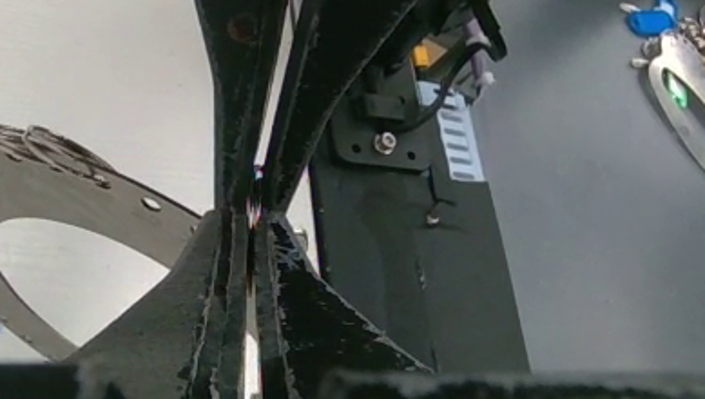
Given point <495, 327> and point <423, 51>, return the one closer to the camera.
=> point <495, 327>
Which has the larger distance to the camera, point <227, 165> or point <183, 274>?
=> point <227, 165>
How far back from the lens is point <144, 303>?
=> 10 centimeters
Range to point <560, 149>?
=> 58 centimeters
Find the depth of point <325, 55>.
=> 12 centimeters
